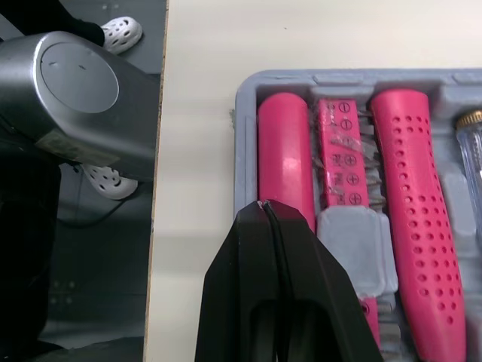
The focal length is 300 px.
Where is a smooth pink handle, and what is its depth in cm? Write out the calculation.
Location: (427, 267)
Edges: (392, 230), (448, 222)
Apparent size = √((448 − 392)² + (230 − 222)²) = 57 px
Physical size ≈ 2.0 cm
Distance = focal length × physical size ÷ apparent size = 300 × 2.0 ÷ 57 = 10.5 cm
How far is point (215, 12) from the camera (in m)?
0.152
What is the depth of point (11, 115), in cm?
19.8
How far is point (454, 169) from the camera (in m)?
0.120
